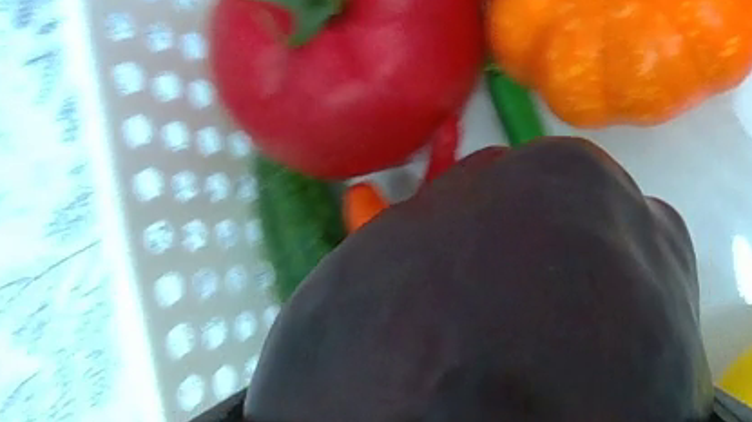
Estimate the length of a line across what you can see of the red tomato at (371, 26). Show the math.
Actual size: about 7.4 cm
Edge pixels: (212, 59), (480, 5)
Apparent size = sqrt((480 - 212)^2 + (59 - 5)^2) = 273 px
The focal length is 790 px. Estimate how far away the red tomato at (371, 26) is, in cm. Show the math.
Depth = focal length * actual size / apparent size = 790 * 7.4 / 273 = 21.4 cm
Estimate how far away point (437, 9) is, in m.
0.202
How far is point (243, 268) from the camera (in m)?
0.241
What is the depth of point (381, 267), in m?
0.114
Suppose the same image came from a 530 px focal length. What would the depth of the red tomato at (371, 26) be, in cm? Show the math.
Depth = focal length * actual size / apparent size = 530 * 7.4 / 273 = 14.4 cm
